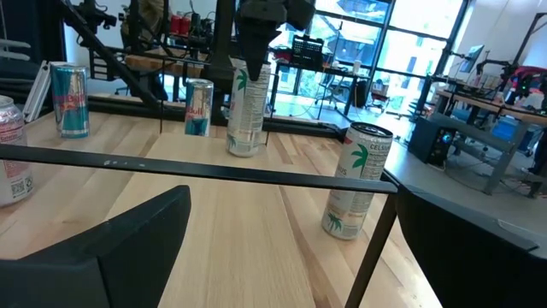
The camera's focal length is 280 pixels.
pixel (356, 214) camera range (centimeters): 36.9
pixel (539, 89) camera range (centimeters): 267.7
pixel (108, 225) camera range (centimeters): 6.9
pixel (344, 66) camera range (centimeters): 412.3
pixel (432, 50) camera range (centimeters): 405.0
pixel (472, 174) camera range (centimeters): 306.7
